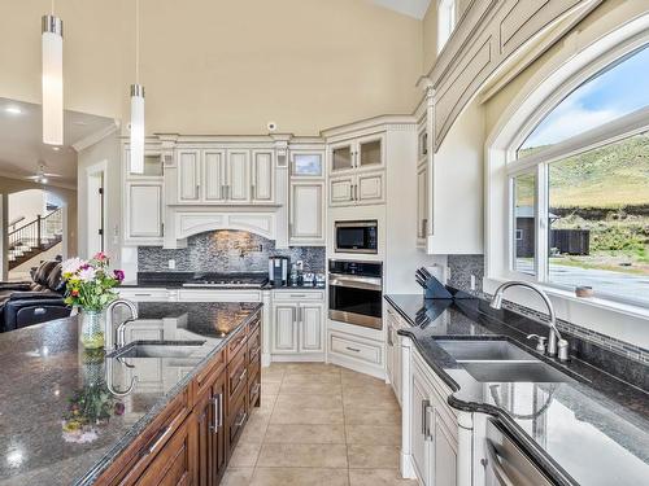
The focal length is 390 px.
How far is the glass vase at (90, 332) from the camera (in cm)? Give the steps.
Opposite edges: (91, 310), (91, 349)
Physical size ≈ 17.9 cm
Apparent size = 349 - 310 = 39 px
Distance from the camera = focal length × physical size / apparent size = 390 × 17.9 / 39 = 179.0 cm
